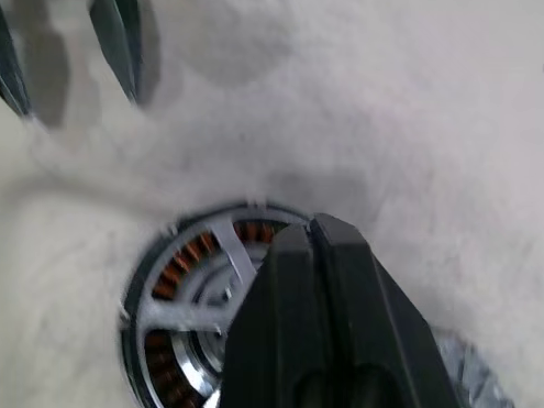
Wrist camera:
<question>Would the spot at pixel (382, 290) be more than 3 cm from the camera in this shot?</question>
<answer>yes</answer>
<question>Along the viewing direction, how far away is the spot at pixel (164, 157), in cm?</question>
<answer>Roughly 20.0 cm from the viewpoint.</answer>
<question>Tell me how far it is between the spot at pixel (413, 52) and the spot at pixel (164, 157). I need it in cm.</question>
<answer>Estimated: 17.9 cm.</answer>
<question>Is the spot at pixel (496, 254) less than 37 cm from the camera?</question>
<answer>yes</answer>
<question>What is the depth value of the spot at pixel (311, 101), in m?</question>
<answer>0.240 m or so.</answer>
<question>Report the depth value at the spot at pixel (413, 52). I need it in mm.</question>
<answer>The depth is 279 mm.</answer>
